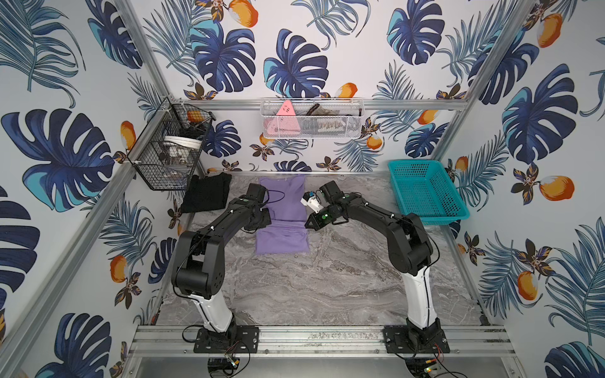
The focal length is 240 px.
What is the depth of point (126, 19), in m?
0.721
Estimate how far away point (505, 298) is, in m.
0.787
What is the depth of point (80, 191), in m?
0.578
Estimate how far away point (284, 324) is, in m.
0.796
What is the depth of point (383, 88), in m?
0.933
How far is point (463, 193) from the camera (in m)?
1.001
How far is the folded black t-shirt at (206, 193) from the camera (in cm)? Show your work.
True size ≈ 19.6 cm
Edge pixels: (184, 194), (227, 192)
Apparent size = √((227 - 184)² + (194 - 192)²) = 43 px
Distance = focal length × true size / apparent size = 240 × 19.6 / 43 = 109.4 cm
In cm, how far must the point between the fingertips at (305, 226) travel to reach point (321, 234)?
9.7
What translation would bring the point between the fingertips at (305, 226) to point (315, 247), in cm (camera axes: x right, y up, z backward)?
4.1, -8.7, -1.8
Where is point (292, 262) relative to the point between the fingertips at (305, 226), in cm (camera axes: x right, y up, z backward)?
-5.4, -14.1, 2.8
